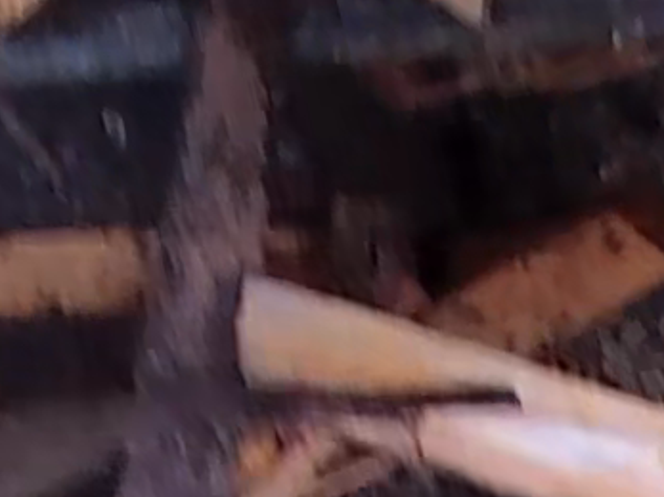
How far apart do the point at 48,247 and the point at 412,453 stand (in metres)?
0.330

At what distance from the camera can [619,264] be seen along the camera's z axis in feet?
2.501

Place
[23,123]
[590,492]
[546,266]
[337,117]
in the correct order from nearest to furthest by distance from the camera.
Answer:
[590,492]
[546,266]
[337,117]
[23,123]

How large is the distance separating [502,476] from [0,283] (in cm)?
38.6

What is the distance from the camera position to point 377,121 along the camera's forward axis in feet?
2.857

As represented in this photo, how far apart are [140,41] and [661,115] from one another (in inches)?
17.70

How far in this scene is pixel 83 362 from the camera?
2.736ft

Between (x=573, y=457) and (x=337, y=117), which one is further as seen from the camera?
(x=337, y=117)

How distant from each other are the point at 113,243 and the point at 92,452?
236mm

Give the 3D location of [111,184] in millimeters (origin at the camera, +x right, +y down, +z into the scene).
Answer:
(-184, -54, 967)

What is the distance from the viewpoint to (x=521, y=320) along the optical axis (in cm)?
74.5

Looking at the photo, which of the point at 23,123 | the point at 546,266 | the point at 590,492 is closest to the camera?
the point at 590,492

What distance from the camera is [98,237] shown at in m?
0.832

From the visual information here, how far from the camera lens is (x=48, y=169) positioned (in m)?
0.946

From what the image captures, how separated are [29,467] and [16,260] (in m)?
0.244

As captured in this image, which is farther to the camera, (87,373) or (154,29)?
(87,373)

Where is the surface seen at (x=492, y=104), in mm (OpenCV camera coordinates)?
(126, -113, 915)

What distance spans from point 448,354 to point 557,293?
0.381 ft

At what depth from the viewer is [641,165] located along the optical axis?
3.045ft

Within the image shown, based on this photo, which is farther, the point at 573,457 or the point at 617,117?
the point at 617,117

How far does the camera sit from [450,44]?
2.353ft

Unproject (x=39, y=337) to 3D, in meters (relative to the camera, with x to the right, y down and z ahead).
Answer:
(-0.209, 0.064, 0.829)

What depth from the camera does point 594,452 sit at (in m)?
0.655
